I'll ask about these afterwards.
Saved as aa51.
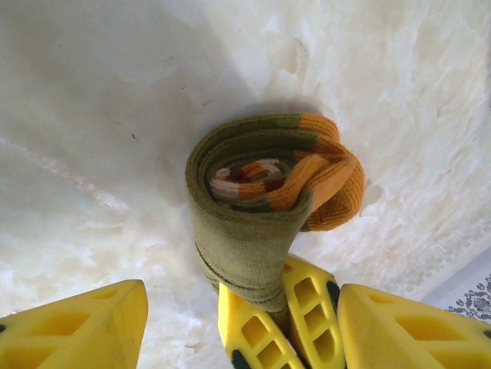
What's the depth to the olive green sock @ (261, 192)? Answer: Around 0.115 meters
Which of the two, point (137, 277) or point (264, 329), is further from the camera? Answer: Point (137, 277)
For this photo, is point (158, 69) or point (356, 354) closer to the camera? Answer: Point (356, 354)
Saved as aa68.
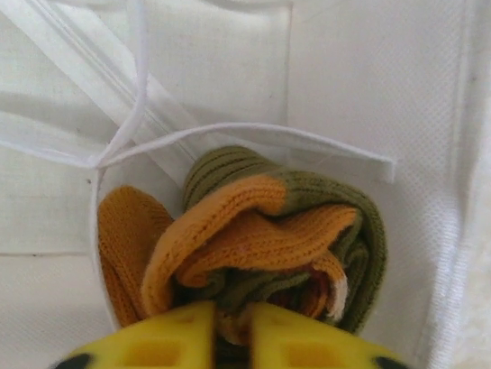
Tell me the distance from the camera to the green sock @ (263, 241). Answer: Around 0.077 meters
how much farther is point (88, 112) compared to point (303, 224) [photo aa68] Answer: Around 0.073 meters
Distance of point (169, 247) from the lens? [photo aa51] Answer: Around 0.164 meters
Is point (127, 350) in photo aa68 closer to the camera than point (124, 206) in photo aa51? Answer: Yes
